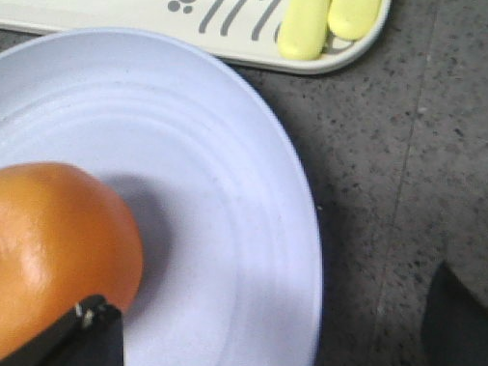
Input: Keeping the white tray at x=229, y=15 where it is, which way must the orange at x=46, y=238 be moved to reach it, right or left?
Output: right
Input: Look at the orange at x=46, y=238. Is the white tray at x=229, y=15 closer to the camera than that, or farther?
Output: farther
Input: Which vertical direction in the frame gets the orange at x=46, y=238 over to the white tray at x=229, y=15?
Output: up
